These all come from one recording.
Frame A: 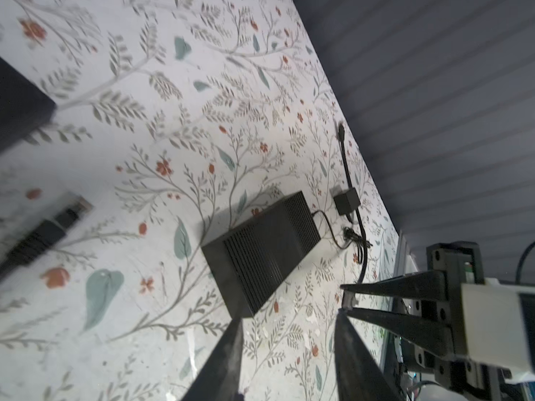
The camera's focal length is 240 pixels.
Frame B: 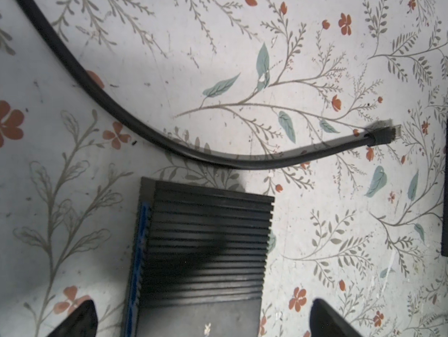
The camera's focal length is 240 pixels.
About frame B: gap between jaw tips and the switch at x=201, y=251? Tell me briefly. The fingertips are 2.6 cm from the switch at x=201, y=251.
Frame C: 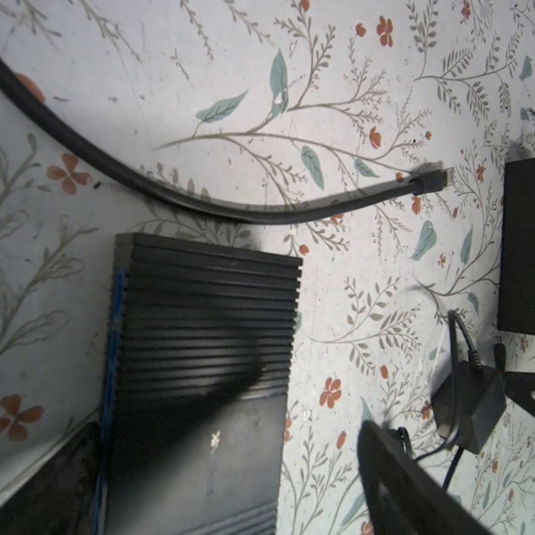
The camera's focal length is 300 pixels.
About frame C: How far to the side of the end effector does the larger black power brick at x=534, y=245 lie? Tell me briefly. Looks like 25.8 cm to the right.
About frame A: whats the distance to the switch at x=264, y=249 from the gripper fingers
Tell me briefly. Around 14.2 cm to the switch at x=264, y=249.
